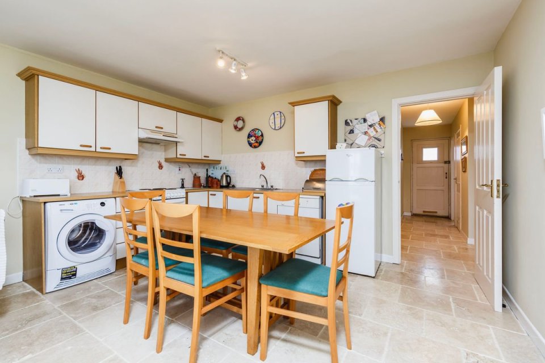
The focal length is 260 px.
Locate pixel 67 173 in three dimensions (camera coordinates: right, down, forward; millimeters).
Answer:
(-2430, -98, 3096)

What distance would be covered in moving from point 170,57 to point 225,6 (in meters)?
1.14

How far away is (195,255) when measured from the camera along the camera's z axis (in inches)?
59.2

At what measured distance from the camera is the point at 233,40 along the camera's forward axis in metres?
2.58

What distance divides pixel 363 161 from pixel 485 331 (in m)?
1.73

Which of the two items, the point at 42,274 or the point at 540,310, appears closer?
the point at 540,310

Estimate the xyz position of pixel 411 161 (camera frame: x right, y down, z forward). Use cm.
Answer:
(387, -56, 726)

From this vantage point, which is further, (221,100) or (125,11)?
(221,100)

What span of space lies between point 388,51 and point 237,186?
307cm

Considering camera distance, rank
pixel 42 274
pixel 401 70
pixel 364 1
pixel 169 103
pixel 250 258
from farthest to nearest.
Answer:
pixel 169 103, pixel 401 70, pixel 42 274, pixel 364 1, pixel 250 258

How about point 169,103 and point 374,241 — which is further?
point 169,103

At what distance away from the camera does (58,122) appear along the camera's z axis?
9.01ft

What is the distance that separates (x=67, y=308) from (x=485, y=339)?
320 cm

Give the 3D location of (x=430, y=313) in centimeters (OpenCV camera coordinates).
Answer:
(128, 107, 211)

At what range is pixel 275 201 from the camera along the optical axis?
11.5 ft

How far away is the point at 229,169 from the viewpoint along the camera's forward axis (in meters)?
4.82

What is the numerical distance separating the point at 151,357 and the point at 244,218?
3.47 ft

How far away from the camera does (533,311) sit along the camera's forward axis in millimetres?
1779

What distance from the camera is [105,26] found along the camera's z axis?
7.62 ft

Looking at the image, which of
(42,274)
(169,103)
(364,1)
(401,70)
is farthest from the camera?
(169,103)

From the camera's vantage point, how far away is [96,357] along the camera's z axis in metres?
1.61

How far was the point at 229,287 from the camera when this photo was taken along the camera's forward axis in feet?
8.29

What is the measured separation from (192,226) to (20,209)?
250 centimetres
